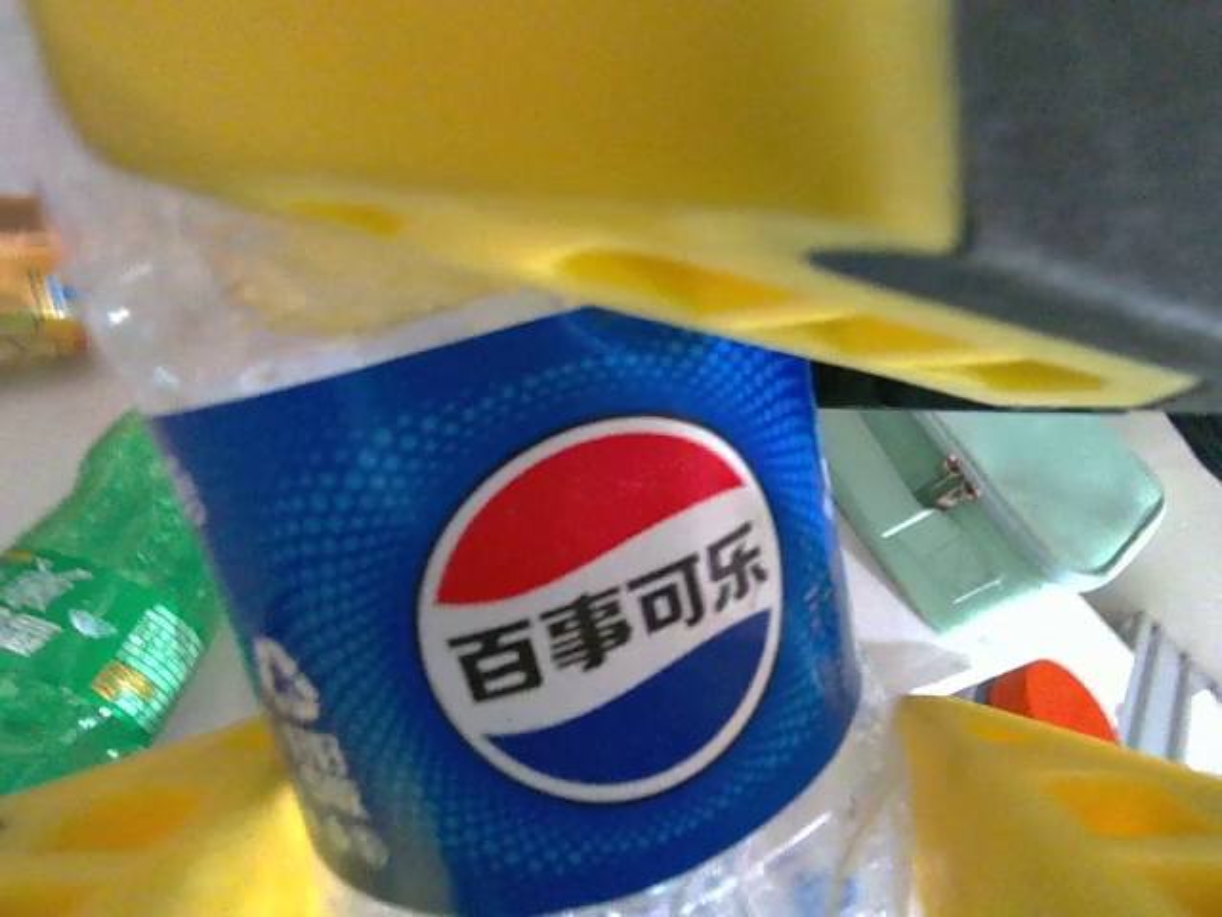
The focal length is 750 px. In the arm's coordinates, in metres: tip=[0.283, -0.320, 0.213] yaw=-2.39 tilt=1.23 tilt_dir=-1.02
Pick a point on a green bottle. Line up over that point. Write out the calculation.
Green bottle: pixel (111, 610)
Where the gripper would land: (624, 736)
Offset right in the picture ≈ -0.079 m
Offset up in the picture ≈ 0.063 m
Picture right, in the arm's axes = (cos(yaw), sin(yaw)) = (cos(-2.39), sin(-2.39)) = (-0.731, -0.683)
Picture up, in the arm's axes = (-sin(yaw), cos(yaw)) = (0.683, -0.731)
Move = offset right × picture right + offset up × picture up = -0.079 × (-0.731, -0.683) + 0.063 × (0.683, -0.731) = (0.101, 0.008) m
Target = tip + move = (0.283, -0.320) + (0.101, 0.008) = (0.384, -0.312) m
Length of the move = √(0.101² + 0.008²) = 0.101 m
Already lined up (within 0.02 m)? 0.101 ≥ 0.02, so no
